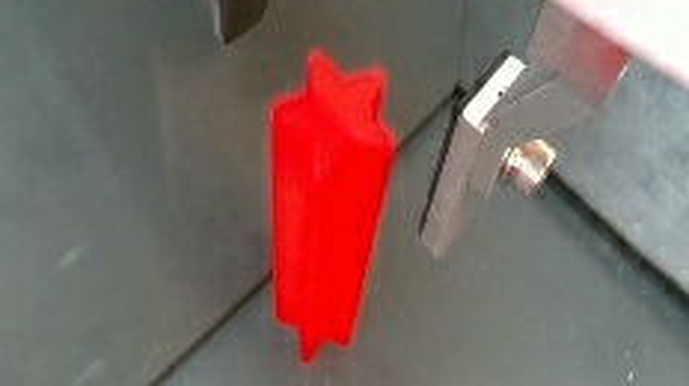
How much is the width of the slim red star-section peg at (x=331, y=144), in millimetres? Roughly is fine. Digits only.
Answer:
34
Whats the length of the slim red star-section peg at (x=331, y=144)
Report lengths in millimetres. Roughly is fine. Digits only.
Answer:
97
